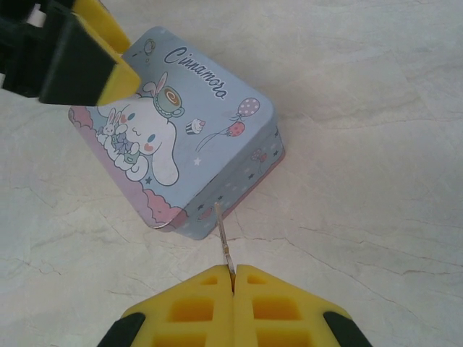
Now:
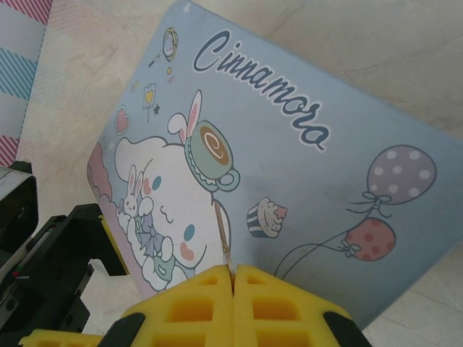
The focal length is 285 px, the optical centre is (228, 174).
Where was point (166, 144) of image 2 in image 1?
[141, 96]
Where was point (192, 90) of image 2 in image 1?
[161, 71]
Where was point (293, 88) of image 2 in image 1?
[214, 75]
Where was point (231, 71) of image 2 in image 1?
[185, 65]
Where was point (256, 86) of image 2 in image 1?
[197, 73]
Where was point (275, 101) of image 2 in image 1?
[205, 80]
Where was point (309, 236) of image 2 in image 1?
[214, 130]
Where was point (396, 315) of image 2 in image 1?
[250, 204]
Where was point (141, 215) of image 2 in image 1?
[117, 134]
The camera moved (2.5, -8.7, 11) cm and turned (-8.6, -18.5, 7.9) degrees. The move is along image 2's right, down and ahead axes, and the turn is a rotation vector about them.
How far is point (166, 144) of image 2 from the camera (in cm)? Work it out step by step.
Same point in image 1: (141, 96)
Lens distortion: small
Without the rotation = (141, 96) rotated by (8.6, 18.5, -7.9) degrees = (221, 60)
Parallax in y = 60 - 144 = -84 px
Pixels from centre = 60 - 174 = -114 px
Depth = (focal length * move down - pixels from centre * move ahead) / parallax = (285 * (-8.7) - (-114) * 11) / (-84) = (-2479.5 - (-1254)) / (-84) = -1225.5 / (-84) = 14.6 cm
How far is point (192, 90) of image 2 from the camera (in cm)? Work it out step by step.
Same point in image 1: (161, 71)
Lens distortion: small
Without the rotation = (161, 71) rotated by (8.6, 18.5, -7.9) degrees = (236, 28)
Parallax in y = 28 - 90 = -62 px
Pixels from centre = 28 - 174 = -146 px
Depth = (focal length * move down - pixels from centre * move ahead) / parallax = (285 * (-8.7) - (-146) * 11) / (-62) = (-2479.5 - (-1606)) / (-62) = -873.5 / (-62) = 14.1 cm
